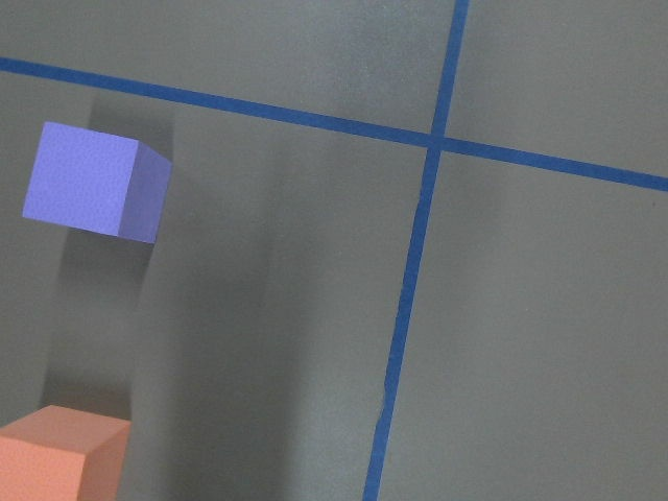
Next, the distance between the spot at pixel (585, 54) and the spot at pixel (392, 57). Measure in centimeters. 14.3cm.
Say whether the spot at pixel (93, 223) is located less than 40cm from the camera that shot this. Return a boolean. True
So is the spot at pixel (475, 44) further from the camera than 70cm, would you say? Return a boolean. False
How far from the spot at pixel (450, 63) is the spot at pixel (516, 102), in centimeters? 5.7cm.
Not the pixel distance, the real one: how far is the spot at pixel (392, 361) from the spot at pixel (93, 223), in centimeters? 21.8cm.
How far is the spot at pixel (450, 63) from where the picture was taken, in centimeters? 35.6cm.
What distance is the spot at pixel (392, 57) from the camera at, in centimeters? 35.7cm.
